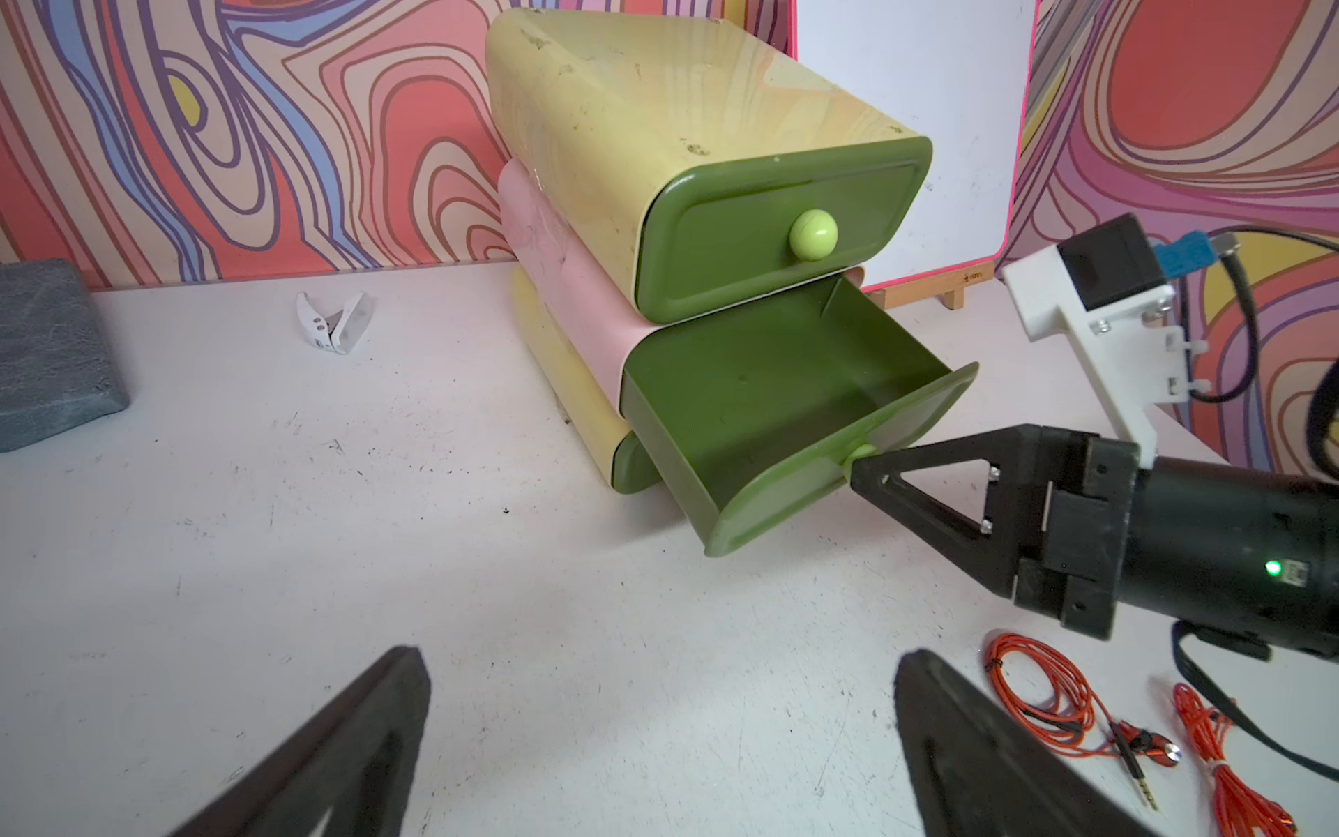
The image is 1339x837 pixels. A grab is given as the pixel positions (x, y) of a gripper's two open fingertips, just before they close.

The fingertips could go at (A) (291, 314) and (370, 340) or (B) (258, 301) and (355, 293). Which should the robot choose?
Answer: A

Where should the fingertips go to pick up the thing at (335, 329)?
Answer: [[278, 335], [390, 325]]

